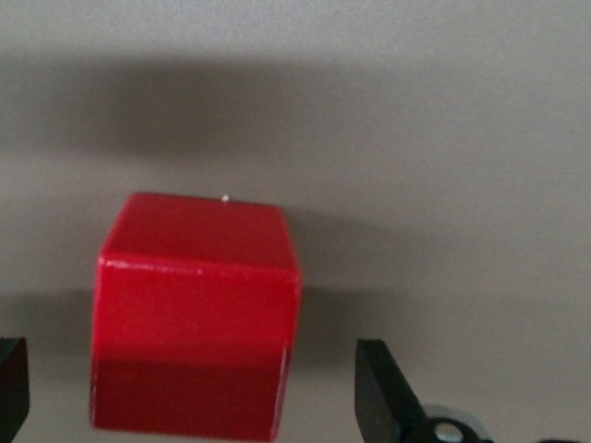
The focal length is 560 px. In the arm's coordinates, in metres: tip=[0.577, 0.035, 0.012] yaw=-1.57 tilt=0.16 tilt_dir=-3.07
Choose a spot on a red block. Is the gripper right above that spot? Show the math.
Red block: pixel (197, 314)
Where the gripper would land: (193, 352)
Error right in the image ≈ 0.003 m
Error up in the image ≈ 0.027 m
Image right, in the arm's axes = (cos(yaw), sin(yaw)) = (cos(-1.57), sin(-1.57)) = (0.001, -1.000)
Image up, in the arm's axes = (-sin(yaw), cos(yaw)) = (1.000, 0.001)
Move = error right · image right + error up · image up = 0.003 · (0.001, -1.000) + 0.027 · (1.000, 0.001) = (0.027, -0.003) m
New position = tip + move = (0.577, 0.035) + (0.027, -0.003) = (0.604, 0.032) m
Distance to move = √(0.027² + (-0.003)²) = 0.027 m
Lined up (within 0.02 m)? 0.027 ≥ 0.02, so no
